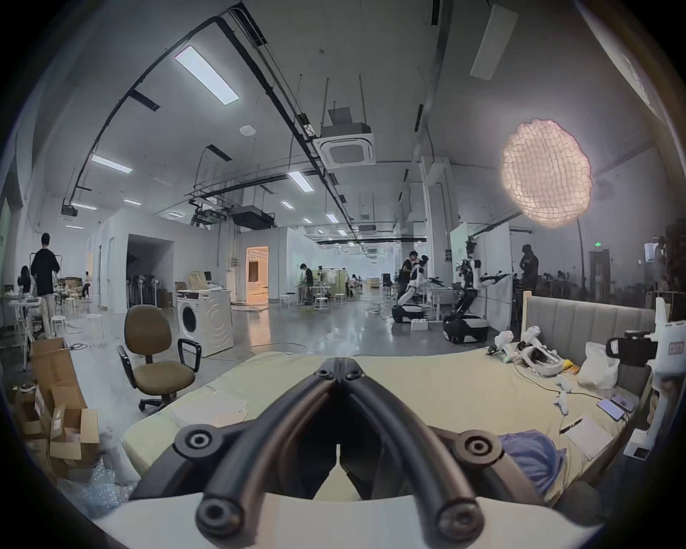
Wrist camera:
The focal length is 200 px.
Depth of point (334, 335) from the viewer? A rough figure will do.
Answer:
Approx. 3.5m
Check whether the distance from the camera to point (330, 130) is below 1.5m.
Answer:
No
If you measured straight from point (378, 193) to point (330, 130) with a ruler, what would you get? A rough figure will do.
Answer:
Approx. 5.8m
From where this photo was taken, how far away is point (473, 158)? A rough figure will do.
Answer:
Approx. 5.4m
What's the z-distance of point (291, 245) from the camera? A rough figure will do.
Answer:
Approx. 7.2m
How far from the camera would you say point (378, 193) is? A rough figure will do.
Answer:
Approx. 8.2m
